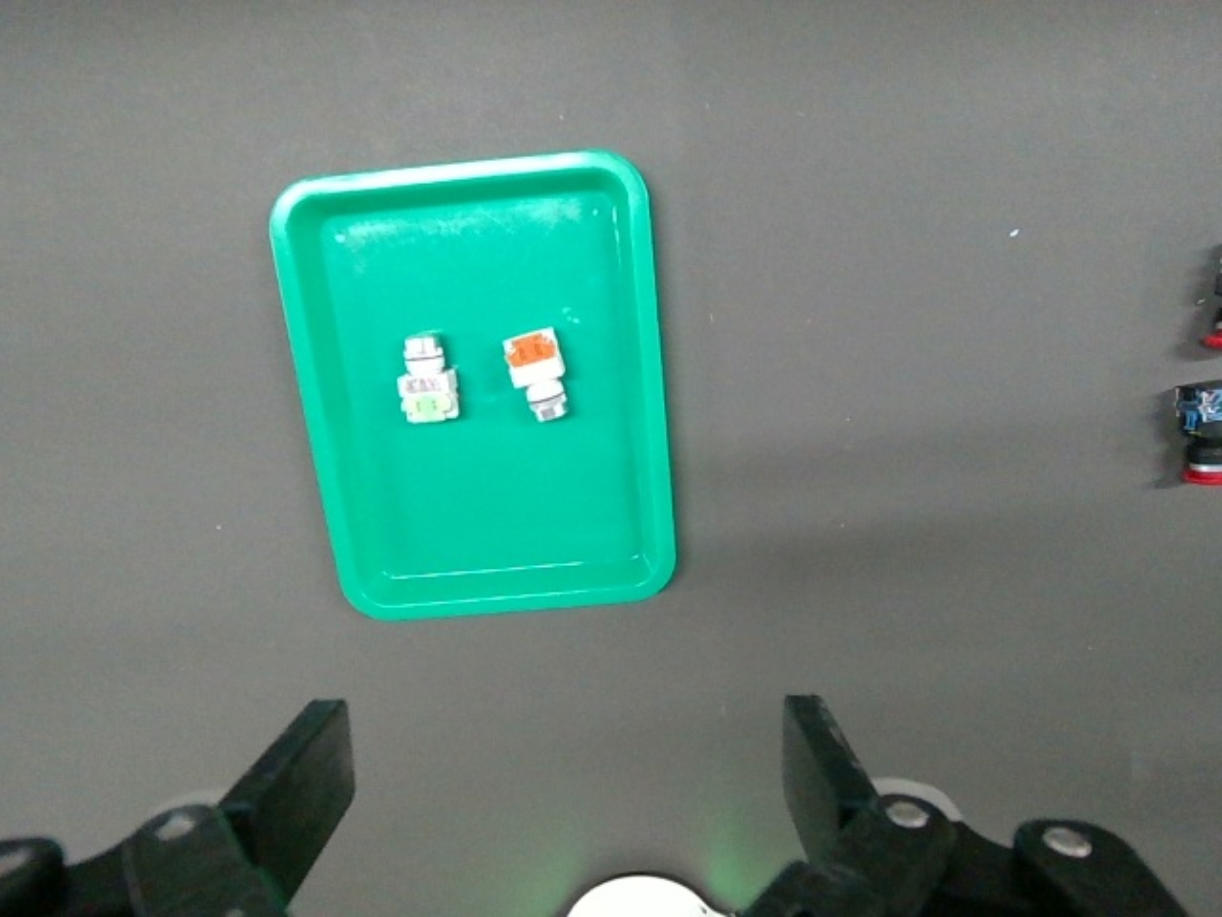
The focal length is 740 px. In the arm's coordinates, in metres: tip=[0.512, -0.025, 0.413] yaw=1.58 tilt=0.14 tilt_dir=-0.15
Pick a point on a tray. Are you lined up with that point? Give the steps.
Tray: pixel (499, 497)
Where the gripper would land: (614, 424)
Error right in the image ≈ -0.093 m
Error up in the image ≈ -0.057 m
Image right, in the arm's axes = (cos(yaw), sin(yaw)) = (cos(1.58), sin(1.58)) = (-0.009, 1.000)
Image up, in the arm's axes = (-sin(yaw), cos(yaw)) = (-1.000, -0.009)
Move = error right × image right + error up × image up = -0.093 × (-0.009, 1.000) + (-0.057) × (-1.000, -0.009) = (0.058, -0.092) m
Goal = tip + move = (0.512, -0.025) + (0.058, -0.092) = (0.570, -0.117) m
Distance to move = √(0.058² + (-0.092)²) = 0.109 m
Lined up (within 0.02 m)? 0.109 ≥ 0.02, so no
